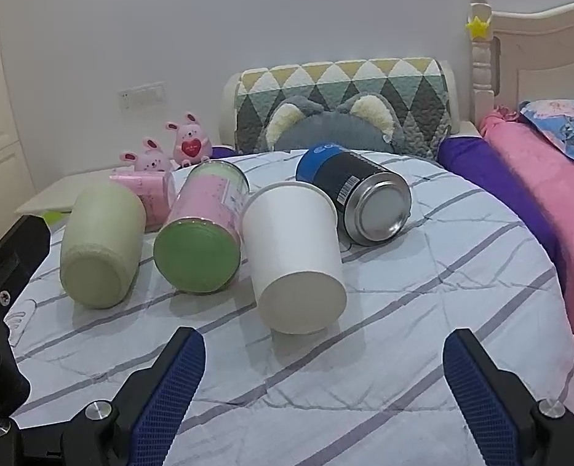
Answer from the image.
Is the striped quilt at (330, 417) or the patterned cushion at (342, 104) the nearer one?
the striped quilt
Which is closer to the camera if you compare the blue-and-black tin at (360, 196) and pixel (212, 339)?
pixel (212, 339)
What's the range from the camera to the white paper cup at (296, 257), in metres?
0.210 m
How far are the patterned cushion at (342, 104) and the white paper cup at (296, 257) from each other, in metres?
0.886 m
Given pixel (200, 15) and pixel (355, 456), return the one farther from the camera.
pixel (200, 15)
I want to know how far pixel (178, 40) is from the camera. (in metres)
1.266 m
how far is it the striped quilt at (330, 417) to the blue-and-black tin at (360, 196)
(in metres)
0.168 m
How far back from the lens is pixel (512, 411), in metres?
0.065 m
